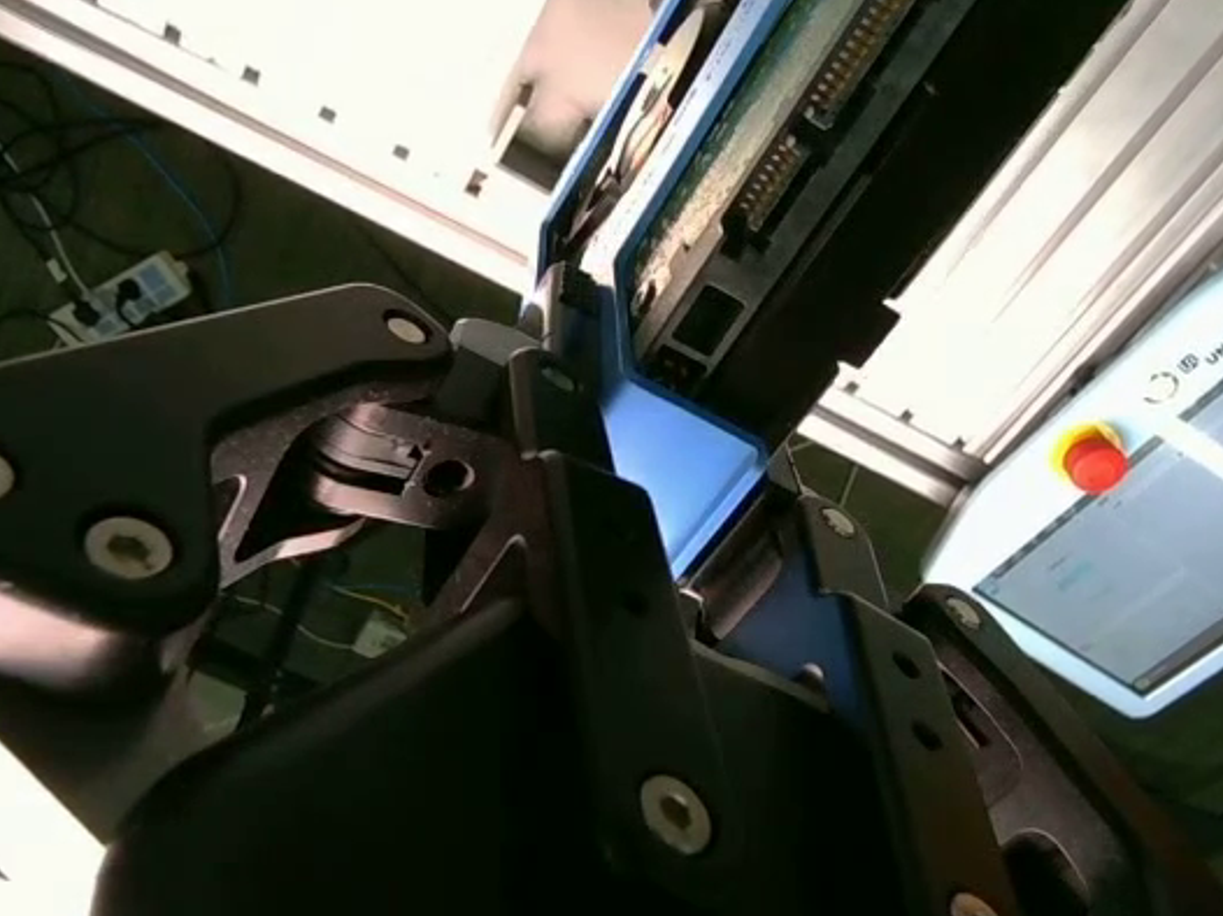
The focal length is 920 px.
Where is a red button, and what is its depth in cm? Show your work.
Location: (1093, 463)
Endpoints: (1074, 444), (1115, 485)
Span in the image = √((1115 - 1074)² + (485 - 444)²) = 58 px
Real span ≈ 3.0 cm
Depth = focal length · real span / span in the image = 920 · 3.0 / 58 = 47.6 cm
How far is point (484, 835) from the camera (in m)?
0.065
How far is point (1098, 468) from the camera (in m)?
0.487
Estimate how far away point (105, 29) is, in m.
0.435
